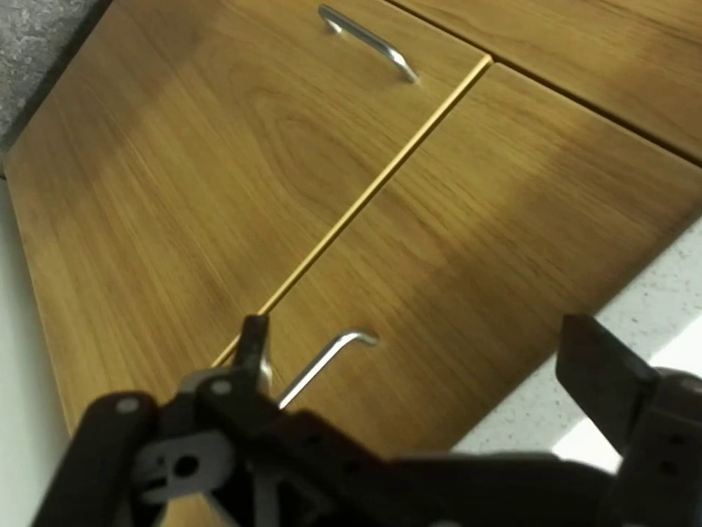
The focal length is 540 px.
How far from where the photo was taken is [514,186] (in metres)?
0.313

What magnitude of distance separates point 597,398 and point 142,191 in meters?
0.467

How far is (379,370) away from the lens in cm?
31.6

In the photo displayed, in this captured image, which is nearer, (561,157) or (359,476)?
(359,476)

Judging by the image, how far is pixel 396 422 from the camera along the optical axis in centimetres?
30.1

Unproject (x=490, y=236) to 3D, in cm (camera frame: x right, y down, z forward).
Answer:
(7.8, -1.5, 31.0)

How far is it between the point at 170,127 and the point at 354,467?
0.505m

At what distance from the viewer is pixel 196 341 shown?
403 millimetres

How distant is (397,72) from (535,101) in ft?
0.350

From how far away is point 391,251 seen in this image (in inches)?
13.37

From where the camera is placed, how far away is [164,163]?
50.9 centimetres

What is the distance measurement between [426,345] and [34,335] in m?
0.528

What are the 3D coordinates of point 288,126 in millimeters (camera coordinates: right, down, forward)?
(-51, -110, 431)

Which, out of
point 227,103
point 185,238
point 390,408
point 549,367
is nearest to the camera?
point 549,367

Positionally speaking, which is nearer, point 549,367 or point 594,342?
point 594,342

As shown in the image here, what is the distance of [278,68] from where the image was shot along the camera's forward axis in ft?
1.521

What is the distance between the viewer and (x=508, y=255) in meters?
0.301

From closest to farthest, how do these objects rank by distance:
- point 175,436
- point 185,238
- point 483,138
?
point 175,436 → point 483,138 → point 185,238

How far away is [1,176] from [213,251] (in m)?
0.653

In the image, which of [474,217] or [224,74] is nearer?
[474,217]

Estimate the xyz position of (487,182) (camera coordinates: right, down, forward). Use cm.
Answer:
(7.9, -4.7, 32.2)

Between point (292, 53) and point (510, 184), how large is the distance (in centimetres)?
24.4

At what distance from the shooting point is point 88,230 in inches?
21.32
